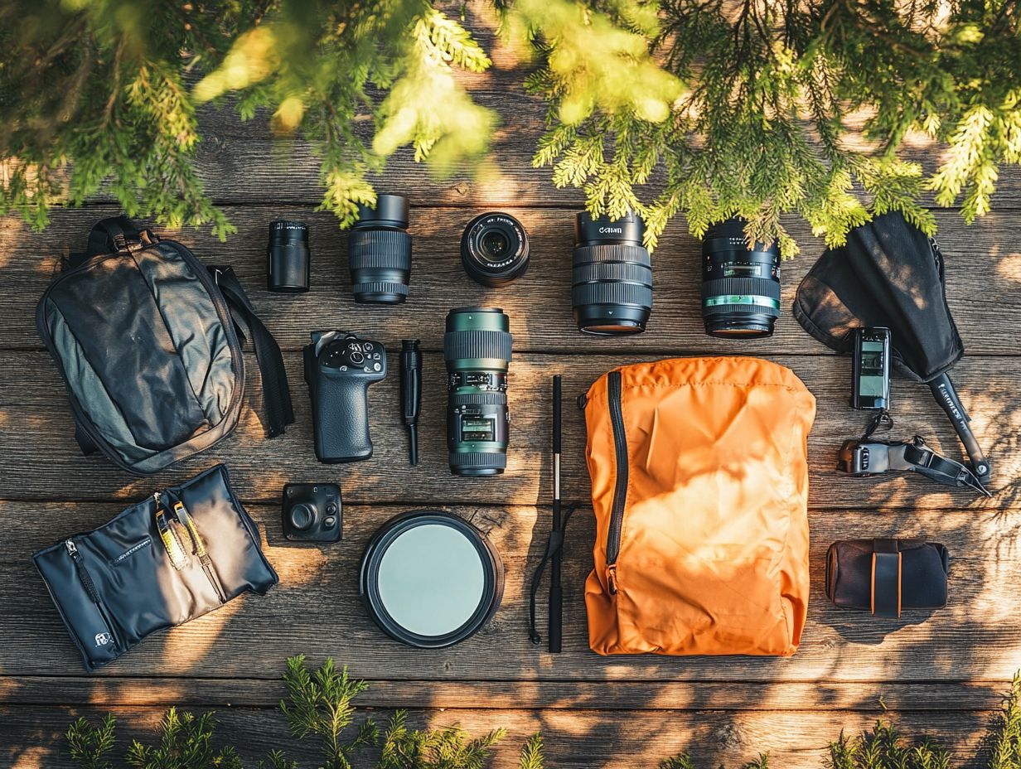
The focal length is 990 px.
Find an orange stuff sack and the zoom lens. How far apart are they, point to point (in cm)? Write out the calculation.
Orange stuff sack: at (699, 509), depth ~ 110.5 cm
Zoom lens: at (478, 389), depth ~ 109.8 cm
Offset in the image plane ~ 28.1 cm
Depth offset = 110.5 - 109.8 = 0.7 cm
Total distance = sqrt(offset in the image plane**2 + depth offset**2) = sqrt(28.1**2 + 0.7**2) = 28.1 cm
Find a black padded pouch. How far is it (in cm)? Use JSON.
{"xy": [155, 567], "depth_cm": 112.3}
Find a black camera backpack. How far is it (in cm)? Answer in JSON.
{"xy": [154, 350], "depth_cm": 109.8}
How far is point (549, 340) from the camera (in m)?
1.18
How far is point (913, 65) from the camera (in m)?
0.83
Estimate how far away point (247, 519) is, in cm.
114.7
